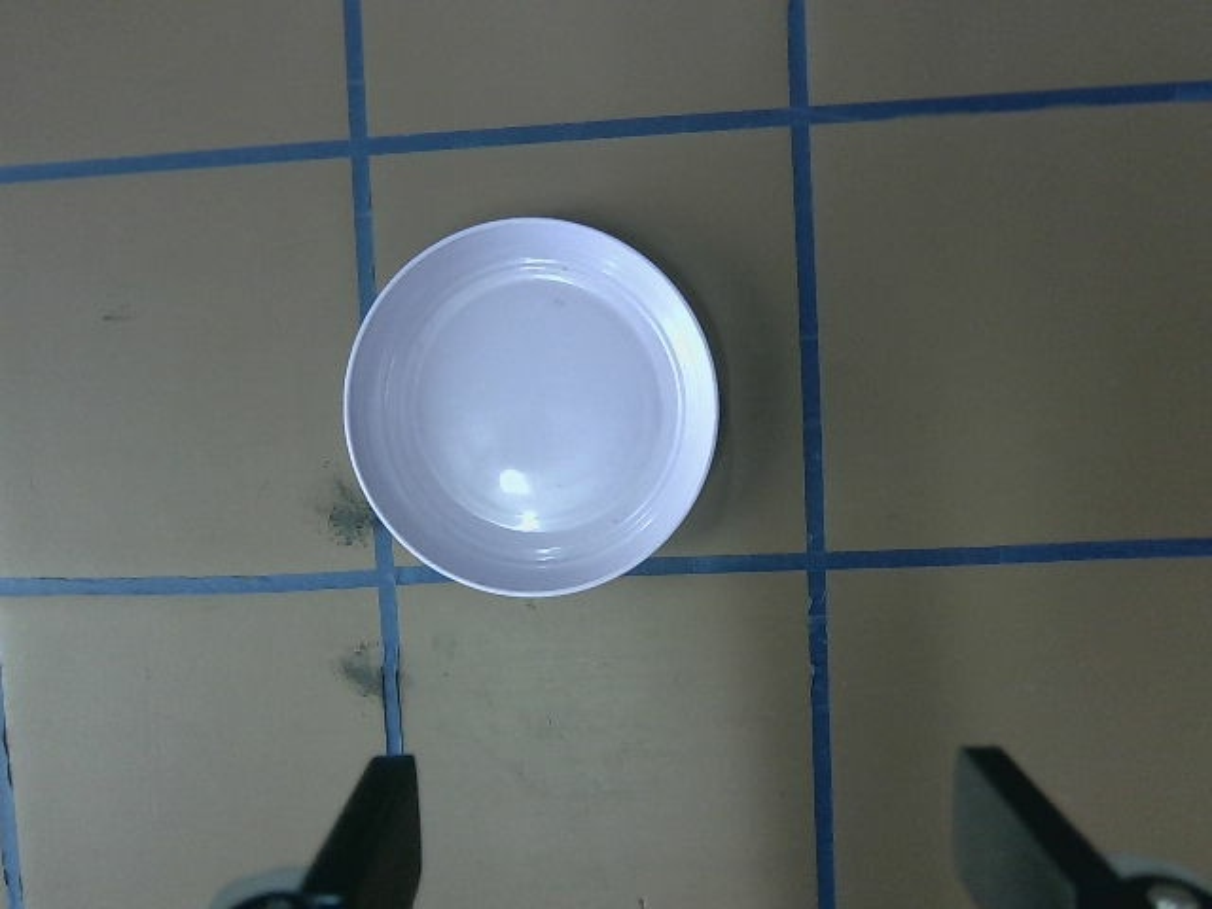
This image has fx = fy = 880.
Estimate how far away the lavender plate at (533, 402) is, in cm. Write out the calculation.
Actual size ≈ 19.9 cm
Opposite edges: (531, 218), (531, 597)
Size in the image = 597 − 218 = 379 px
Distance from the camera = focal length × actual size ÷ size in the image = 880 × 19.9 ÷ 379 = 46.2 cm
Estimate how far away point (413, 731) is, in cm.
50.0
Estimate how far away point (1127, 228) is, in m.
0.457
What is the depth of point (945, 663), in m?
0.476
